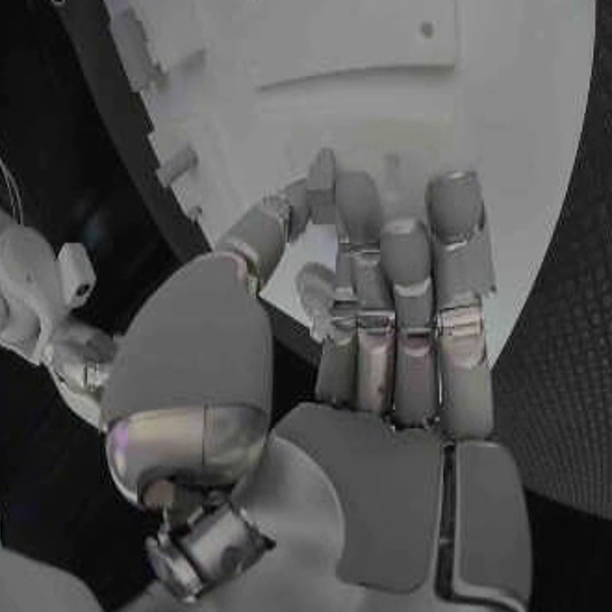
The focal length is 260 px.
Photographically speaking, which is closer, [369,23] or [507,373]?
[369,23]

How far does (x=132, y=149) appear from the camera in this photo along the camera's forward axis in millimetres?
353

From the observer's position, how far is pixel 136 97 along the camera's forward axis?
232 mm

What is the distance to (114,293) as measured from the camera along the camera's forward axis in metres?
1.059

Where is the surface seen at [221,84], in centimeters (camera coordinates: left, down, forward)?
(5.8, -11.7, 13.6)

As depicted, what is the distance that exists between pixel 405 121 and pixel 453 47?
1.33 inches

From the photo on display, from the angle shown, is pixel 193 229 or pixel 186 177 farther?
pixel 193 229

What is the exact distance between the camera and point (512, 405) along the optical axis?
163 millimetres

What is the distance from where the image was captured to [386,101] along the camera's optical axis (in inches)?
3.54

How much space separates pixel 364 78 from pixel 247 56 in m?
0.068

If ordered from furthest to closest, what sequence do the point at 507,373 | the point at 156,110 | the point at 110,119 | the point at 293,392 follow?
the point at 293,392 > the point at 110,119 > the point at 156,110 > the point at 507,373

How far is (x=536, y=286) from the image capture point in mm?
98

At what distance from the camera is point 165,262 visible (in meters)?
1.191

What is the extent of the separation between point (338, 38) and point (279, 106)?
0.055 metres

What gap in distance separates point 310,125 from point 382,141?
0.042 meters

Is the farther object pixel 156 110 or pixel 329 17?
pixel 156 110

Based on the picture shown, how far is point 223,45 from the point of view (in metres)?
0.113

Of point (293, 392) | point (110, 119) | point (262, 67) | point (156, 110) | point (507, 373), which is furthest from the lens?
point (293, 392)

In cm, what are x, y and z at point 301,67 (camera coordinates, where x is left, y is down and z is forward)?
(0.3, -8.8, 9.6)

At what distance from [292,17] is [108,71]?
35.4 centimetres

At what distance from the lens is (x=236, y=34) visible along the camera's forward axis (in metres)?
0.103

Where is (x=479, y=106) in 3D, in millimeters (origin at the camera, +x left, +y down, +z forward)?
(-66, -58, 69)

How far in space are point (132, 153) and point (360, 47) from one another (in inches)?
18.45
